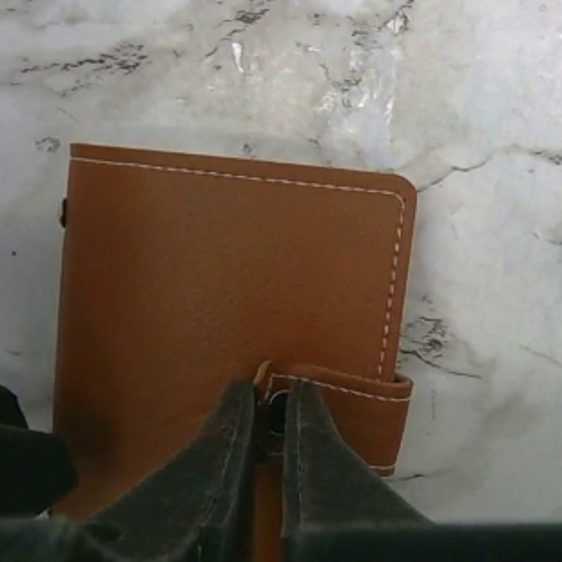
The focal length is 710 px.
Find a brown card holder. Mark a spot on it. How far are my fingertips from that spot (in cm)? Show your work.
Where the fingertips would meet: at (276, 401), depth ≈ 14.9 cm
Brown card holder: at (218, 271), depth ≈ 15.5 cm
Forward = object depth - fingertip depth = 15.5 - 14.9 = 0.6 cm
Right of the fingertips ≈ -1.3 cm
Down from the fingertips ≈ -2.7 cm
Straight-line distance = √(forward² + right² + down²) = √(0.6² + (-1.3)² + (-2.7)²) = 3.1 cm
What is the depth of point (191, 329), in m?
0.158
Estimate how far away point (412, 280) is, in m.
0.163
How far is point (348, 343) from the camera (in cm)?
15.5
